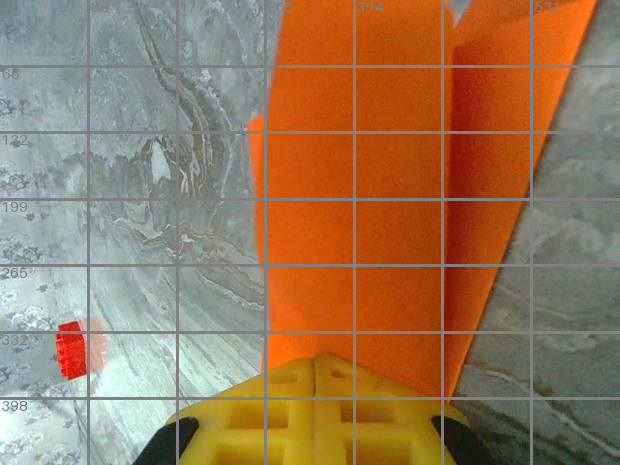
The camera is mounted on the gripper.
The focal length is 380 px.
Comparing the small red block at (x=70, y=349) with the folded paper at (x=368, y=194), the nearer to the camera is the folded paper.
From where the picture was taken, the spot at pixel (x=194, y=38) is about 12.3 centimetres away.
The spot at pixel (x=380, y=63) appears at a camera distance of 6.7 centimetres.
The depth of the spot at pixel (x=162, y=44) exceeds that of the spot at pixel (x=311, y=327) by 4.8 centimetres.
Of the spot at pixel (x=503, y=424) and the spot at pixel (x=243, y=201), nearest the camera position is the spot at pixel (x=503, y=424).
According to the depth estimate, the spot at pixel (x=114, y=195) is 22.8 centimetres from the camera.
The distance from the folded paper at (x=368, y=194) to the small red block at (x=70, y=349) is 45.8 centimetres.
